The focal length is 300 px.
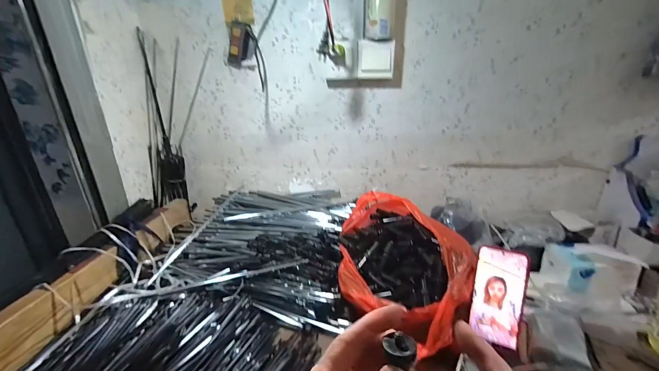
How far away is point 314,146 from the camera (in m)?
0.864

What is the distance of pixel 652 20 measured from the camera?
64.7cm

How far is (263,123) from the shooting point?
86.5cm

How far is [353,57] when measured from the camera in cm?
72.4

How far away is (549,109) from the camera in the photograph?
2.521ft

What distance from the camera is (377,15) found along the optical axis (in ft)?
2.192

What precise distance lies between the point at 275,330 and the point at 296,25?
0.715 m

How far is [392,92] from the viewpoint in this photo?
78.6 centimetres

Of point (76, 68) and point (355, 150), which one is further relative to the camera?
point (355, 150)

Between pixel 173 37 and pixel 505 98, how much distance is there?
881mm

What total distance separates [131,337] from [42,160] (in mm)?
565

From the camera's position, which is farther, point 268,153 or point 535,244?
point 268,153

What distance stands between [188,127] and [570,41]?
1.011 metres

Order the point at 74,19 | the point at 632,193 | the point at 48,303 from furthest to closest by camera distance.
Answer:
the point at 632,193 > the point at 74,19 > the point at 48,303

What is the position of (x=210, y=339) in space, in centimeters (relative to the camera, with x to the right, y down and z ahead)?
(-20.7, 26.8, 51.8)

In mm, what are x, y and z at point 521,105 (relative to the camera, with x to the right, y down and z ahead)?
(483, -201, 753)

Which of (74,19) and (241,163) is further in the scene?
(241,163)

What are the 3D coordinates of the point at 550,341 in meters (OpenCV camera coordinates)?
(0.391, 0.277, 0.529)

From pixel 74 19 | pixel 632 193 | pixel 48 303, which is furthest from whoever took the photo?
pixel 632 193

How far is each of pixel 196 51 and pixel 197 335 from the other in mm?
712

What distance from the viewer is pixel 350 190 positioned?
905 millimetres

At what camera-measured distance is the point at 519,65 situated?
714 mm

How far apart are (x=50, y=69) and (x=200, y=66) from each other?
323mm
